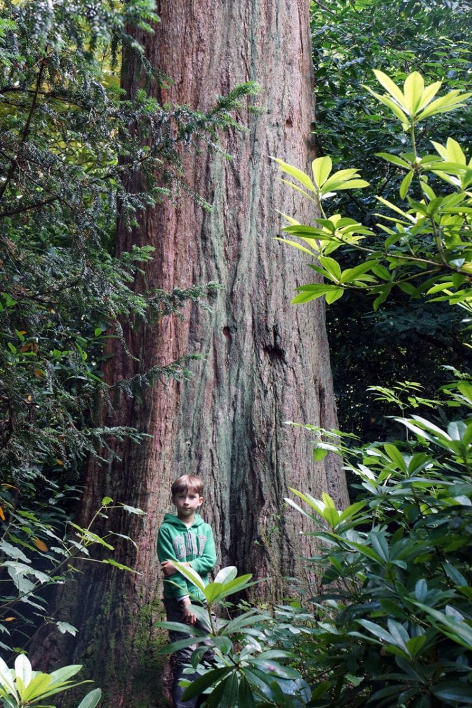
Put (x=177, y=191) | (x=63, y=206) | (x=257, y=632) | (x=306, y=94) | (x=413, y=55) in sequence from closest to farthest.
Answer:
(x=257, y=632) < (x=63, y=206) < (x=177, y=191) < (x=306, y=94) < (x=413, y=55)

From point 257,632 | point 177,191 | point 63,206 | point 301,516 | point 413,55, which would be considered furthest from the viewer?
point 413,55

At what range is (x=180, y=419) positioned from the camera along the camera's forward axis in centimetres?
419

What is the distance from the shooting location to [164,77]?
3086mm

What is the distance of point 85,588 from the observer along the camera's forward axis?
387 cm

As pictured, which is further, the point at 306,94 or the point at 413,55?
the point at 413,55

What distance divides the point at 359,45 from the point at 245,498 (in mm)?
5687

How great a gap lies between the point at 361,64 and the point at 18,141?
532cm

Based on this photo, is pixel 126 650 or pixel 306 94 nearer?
pixel 126 650

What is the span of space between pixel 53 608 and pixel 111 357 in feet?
5.79

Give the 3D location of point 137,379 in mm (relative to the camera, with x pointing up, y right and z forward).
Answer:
(-154, -601, 3682)

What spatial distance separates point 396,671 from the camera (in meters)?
1.48

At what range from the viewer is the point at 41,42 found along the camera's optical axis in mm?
1798

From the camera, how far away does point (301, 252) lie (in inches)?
195

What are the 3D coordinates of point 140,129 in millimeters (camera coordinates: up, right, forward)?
(1136, -485, 3049)

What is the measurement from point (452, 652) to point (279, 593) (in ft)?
8.97

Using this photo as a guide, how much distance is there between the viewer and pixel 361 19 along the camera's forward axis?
7312 mm

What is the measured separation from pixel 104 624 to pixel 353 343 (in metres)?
4.19

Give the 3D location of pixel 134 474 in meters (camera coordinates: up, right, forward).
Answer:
(-0.81, -0.68, 4.04)

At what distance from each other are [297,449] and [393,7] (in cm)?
620

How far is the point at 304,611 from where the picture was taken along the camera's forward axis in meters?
2.22

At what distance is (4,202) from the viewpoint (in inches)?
122

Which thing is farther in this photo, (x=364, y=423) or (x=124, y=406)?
(x=364, y=423)
